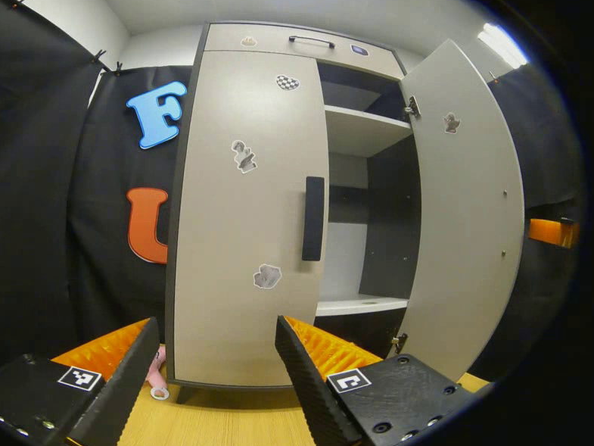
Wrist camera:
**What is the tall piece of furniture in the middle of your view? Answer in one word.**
Cabinet

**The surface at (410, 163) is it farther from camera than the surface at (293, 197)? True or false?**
True

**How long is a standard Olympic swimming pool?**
A standard Olympic swimming pool is 50 metres long.

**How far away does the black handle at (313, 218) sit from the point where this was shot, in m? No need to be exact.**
0.35 m

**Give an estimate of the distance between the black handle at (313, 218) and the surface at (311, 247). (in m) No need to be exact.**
0.05 m

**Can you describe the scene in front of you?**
A tall beige cabinet with dark edges stands on a wooden floor, with its right door open to show mostly empty shelves. Black cloth hangs behind it, with a blue letter F and an orange letter U to the left. The orange and black fingers of my gripper are at the bottom of the view.

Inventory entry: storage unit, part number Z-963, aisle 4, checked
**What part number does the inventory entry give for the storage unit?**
Z-963

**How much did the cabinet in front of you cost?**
Can't tell from the photo

